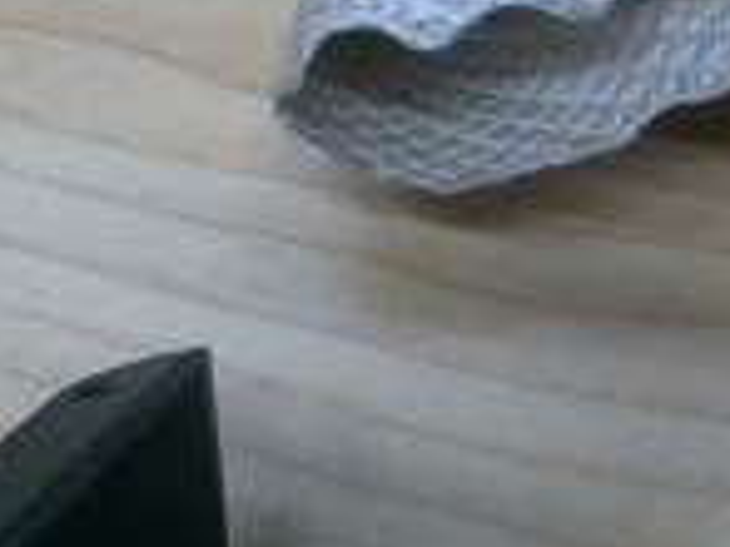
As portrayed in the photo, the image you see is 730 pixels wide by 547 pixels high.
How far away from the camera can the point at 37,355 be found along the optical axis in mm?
119

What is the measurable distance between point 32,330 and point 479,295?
0.154 ft

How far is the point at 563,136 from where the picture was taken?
10.4cm

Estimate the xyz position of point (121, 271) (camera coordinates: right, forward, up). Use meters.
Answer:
(-0.025, 0.123, 0.000)

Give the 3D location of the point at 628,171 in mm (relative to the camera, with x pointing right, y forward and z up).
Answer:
(30, 119, 11)

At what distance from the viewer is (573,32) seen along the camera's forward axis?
0.104 metres

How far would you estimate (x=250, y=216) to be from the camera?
124 millimetres

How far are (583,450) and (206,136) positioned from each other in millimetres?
58

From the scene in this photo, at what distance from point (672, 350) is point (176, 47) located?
71 mm

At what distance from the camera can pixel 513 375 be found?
4.25 inches

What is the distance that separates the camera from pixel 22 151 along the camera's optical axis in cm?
13.4

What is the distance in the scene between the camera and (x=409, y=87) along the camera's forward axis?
0.108 m

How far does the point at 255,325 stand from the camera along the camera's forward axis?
11.6cm

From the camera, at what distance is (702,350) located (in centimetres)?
10.6

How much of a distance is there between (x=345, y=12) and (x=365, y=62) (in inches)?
0.43

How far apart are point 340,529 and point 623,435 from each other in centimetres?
2.9

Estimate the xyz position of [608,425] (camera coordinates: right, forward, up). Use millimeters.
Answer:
(24, 103, -15)

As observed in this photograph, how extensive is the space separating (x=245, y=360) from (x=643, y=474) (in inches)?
1.66
